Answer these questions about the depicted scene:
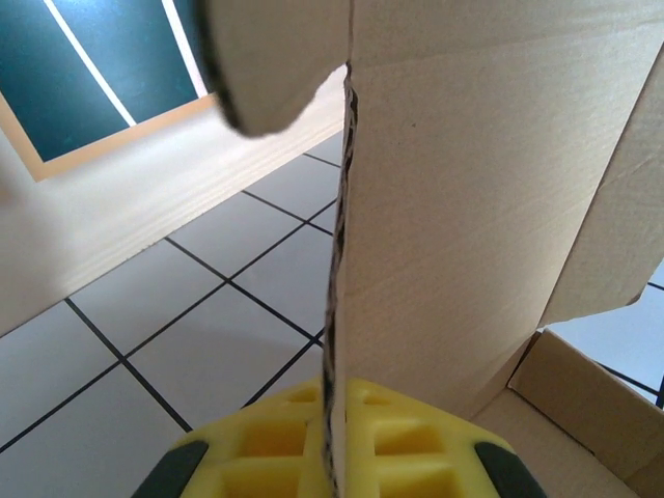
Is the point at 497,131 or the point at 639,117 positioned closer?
the point at 497,131

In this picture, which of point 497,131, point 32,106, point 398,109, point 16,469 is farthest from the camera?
point 32,106

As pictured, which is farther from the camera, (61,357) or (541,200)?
(61,357)

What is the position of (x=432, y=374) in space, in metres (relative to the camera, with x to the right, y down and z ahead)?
(0.038, 0.046, 0.153)

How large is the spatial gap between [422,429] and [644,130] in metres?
0.141

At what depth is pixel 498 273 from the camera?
144mm

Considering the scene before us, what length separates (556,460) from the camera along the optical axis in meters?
0.223

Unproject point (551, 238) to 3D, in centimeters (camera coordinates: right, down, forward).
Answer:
(8.5, -0.5, 15.7)

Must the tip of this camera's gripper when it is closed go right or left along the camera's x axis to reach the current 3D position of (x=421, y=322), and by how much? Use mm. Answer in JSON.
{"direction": "right", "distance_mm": 26}

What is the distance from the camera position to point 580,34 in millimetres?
99

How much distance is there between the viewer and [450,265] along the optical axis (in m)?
0.117

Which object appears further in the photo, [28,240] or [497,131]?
[28,240]

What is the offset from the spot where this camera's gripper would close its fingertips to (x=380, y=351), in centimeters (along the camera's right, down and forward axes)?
(1.3, -0.6, 2.1)

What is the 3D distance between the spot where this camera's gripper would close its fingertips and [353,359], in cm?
1.5

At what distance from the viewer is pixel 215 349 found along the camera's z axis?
0.300m

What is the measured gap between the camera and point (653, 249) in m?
0.184

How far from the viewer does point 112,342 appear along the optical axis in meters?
0.311

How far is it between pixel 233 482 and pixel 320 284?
11.23 inches

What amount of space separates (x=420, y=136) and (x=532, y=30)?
36 mm

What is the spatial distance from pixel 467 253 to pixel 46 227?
0.327m

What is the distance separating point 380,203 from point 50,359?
323mm

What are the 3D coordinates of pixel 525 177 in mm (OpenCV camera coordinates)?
(57, -21, 119)

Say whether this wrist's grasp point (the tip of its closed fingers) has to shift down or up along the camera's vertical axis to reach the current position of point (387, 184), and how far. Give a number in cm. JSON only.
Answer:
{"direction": "up", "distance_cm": 4.8}

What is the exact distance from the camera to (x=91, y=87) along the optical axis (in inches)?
11.91

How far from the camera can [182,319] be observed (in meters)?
0.324

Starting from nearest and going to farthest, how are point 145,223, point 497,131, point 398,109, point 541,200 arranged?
point 398,109
point 497,131
point 541,200
point 145,223

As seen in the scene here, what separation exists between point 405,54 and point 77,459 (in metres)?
0.291
